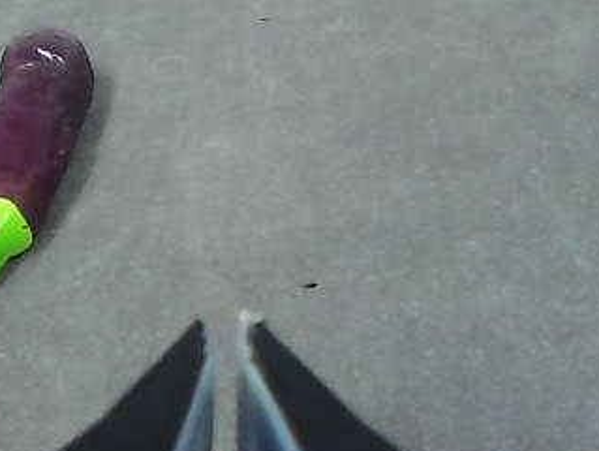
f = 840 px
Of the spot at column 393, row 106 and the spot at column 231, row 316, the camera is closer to the spot at column 231, row 316.
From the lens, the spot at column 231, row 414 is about 270 millimetres away.
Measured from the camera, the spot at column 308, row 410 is 100 millimetres away.
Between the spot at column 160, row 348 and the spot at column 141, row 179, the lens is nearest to the spot at column 160, row 348.
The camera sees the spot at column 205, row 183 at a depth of 370 millimetres.
